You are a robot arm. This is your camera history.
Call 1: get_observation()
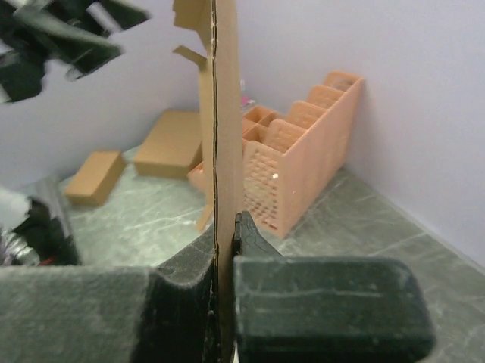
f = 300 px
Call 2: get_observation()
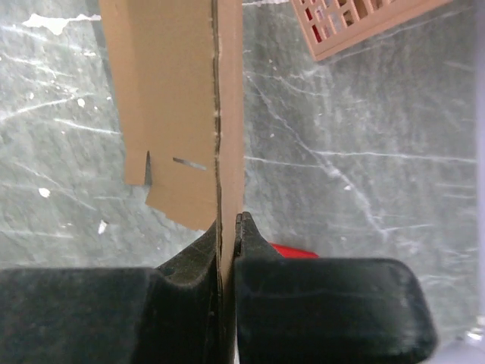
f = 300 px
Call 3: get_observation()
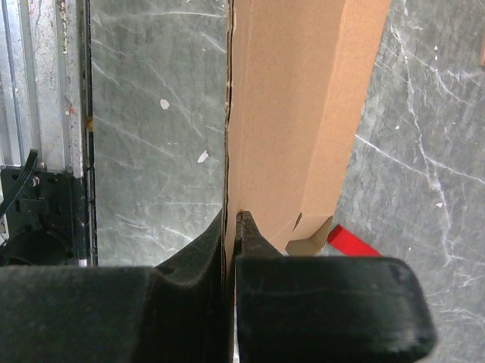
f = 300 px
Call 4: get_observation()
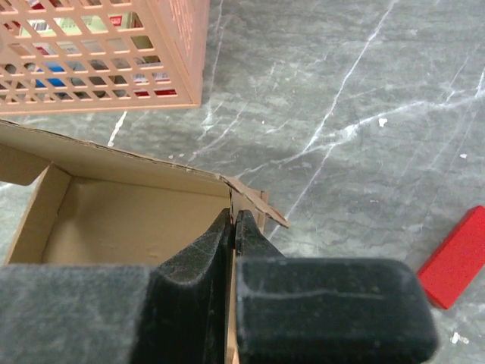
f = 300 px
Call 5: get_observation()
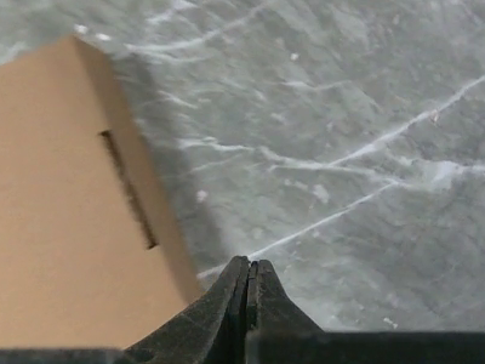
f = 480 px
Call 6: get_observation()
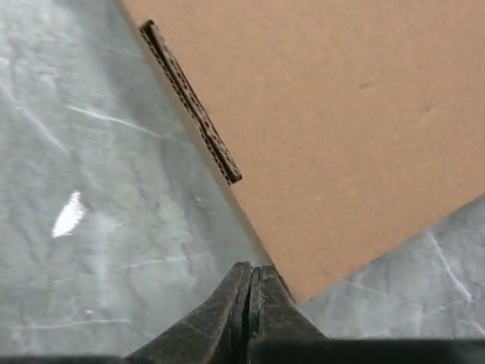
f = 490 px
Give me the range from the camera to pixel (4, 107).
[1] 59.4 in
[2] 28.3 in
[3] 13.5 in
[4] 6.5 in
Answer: 4
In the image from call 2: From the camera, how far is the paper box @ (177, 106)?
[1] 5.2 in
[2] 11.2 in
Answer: 2
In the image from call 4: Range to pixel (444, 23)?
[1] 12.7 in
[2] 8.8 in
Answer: 1
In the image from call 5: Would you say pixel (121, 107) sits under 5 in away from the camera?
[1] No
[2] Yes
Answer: 1
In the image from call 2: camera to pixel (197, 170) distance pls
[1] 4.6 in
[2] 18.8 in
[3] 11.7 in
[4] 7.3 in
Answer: 3
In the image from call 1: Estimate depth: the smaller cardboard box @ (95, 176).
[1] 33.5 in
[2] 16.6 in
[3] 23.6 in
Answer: 1
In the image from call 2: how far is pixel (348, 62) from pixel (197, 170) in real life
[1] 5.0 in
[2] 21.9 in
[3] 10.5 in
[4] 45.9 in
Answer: 3
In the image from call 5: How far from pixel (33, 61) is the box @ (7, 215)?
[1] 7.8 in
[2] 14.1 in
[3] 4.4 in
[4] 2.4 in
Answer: 4
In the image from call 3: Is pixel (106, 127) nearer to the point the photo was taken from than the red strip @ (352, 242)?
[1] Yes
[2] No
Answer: 1
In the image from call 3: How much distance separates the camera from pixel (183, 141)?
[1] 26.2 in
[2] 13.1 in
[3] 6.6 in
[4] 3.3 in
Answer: 2
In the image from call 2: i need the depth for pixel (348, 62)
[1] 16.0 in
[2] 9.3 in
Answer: 1
